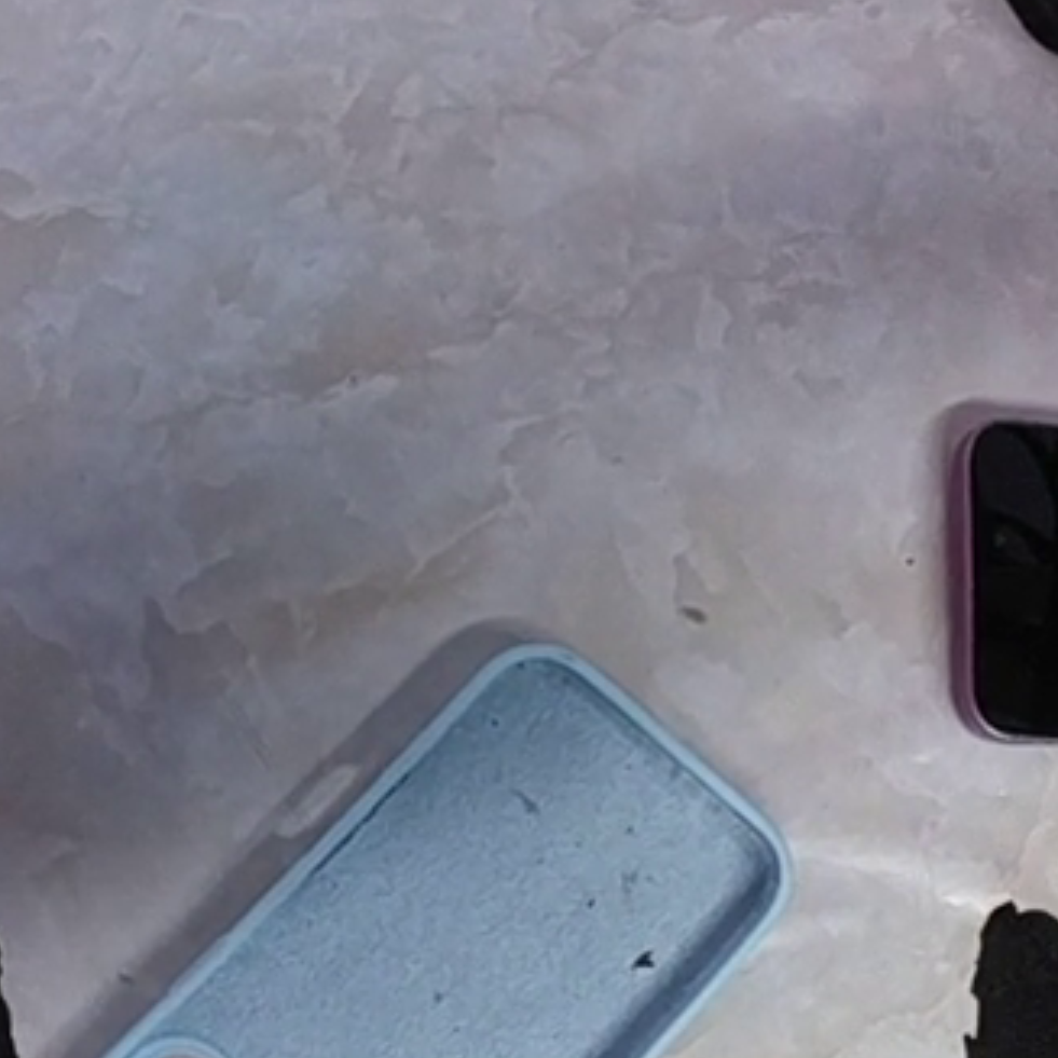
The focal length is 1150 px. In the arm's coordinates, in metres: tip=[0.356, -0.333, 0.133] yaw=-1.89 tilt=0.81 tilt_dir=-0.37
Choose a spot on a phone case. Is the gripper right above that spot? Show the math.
Phone case: pixel (480, 959)
Going straight down, the gripper lands at: (459, 916)
Offset right in the picture ≈ 0.004 m
Offset up in the picture ≈ -0.008 m
Picture right, in the arm's axes = (cos(yaw), sin(yaw)) = (cos(-1.89), sin(-1.89)) = (-0.314, -0.949)
Picture up, in the arm's axes = (-sin(yaw), cos(yaw)) = (0.949, -0.314)
Move = offset right × picture right + offset up × picture up = 0.004 × (-0.314, -0.949) + (-0.008) × (0.949, -0.314) = (-0.009, -0.001) m
Target = tip + move = (0.356, -0.333) + (-0.009, -0.001) = (0.347, -0.334) m
Length of the move = √((-0.009)² + (-0.001)²) = 0.009 m
Lined up (within 0.02 m)? 0.009 < 0.02, so yes
